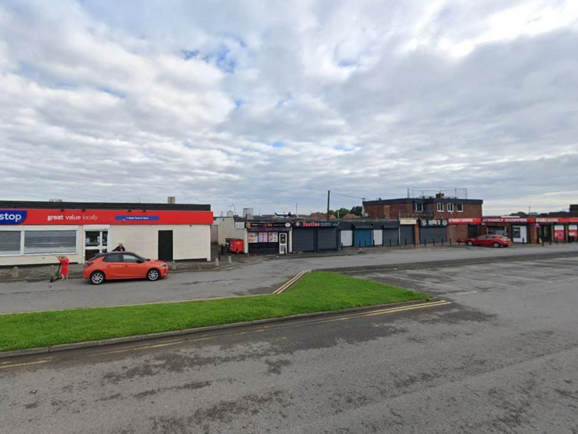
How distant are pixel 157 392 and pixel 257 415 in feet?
5.60

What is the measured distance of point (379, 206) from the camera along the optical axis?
52661mm

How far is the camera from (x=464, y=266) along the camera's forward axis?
2161 centimetres

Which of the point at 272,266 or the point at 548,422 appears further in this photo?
the point at 272,266

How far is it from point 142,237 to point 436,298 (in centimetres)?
1993

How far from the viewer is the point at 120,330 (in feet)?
25.1

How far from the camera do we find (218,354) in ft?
21.9

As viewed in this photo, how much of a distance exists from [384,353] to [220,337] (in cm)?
364

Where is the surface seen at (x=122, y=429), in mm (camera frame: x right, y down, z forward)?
(-2042, 2616, 4162)

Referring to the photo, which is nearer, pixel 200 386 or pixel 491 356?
pixel 200 386

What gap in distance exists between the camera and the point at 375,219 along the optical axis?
4290 centimetres

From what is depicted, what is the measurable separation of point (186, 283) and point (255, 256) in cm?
1490

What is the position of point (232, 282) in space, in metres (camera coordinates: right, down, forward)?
(-2.63, 3.10, 15.76)

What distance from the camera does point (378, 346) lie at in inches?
278

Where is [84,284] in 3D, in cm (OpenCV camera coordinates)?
(-947, 313, 1573)

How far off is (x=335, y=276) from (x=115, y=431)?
43.6 ft

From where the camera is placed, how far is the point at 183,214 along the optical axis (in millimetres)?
25129

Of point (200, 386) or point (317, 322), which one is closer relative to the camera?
point (200, 386)

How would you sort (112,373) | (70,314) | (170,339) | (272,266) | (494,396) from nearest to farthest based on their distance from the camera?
(494,396)
(112,373)
(170,339)
(70,314)
(272,266)

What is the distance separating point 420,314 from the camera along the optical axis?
9.76m

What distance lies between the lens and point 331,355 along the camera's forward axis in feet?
21.6

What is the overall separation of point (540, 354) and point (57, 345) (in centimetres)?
961

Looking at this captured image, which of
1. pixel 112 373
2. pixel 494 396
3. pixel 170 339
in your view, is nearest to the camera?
pixel 494 396
